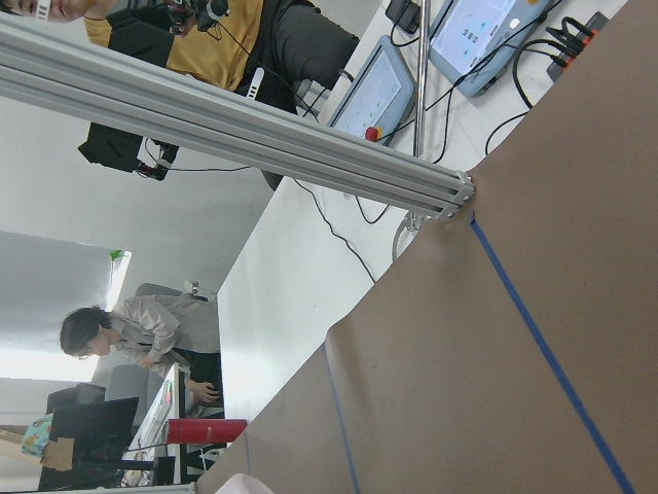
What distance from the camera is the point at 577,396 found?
1.500ft

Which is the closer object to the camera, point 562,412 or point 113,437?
point 562,412

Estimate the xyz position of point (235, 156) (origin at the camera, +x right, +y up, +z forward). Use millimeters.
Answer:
(-98, 92, 495)

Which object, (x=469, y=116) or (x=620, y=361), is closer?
(x=620, y=361)

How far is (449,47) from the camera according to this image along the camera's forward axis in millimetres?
834

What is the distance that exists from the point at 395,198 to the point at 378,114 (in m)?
0.460

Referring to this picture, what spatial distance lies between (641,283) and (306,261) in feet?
2.866

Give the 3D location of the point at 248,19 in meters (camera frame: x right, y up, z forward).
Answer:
(-0.254, 0.702, 1.474)

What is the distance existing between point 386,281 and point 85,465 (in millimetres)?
1850

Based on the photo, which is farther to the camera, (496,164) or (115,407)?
(115,407)

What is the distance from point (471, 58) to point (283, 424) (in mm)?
770

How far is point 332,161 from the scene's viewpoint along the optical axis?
52.5 cm

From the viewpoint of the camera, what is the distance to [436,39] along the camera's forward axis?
872 millimetres

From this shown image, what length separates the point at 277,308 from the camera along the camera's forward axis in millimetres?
1335

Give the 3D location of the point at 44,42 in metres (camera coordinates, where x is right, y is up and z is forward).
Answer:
(-0.227, 0.161, 0.377)

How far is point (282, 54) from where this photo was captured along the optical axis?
1452mm

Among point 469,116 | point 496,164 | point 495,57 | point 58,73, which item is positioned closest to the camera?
point 58,73

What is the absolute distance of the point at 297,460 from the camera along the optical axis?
89.3 cm

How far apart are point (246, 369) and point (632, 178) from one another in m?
1.225

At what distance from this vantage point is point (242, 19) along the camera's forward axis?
4.825ft

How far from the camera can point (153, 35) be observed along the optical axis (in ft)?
3.259

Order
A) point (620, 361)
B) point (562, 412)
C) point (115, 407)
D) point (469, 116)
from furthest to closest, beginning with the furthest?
point (115, 407)
point (469, 116)
point (562, 412)
point (620, 361)

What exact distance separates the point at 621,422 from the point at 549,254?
0.572ft
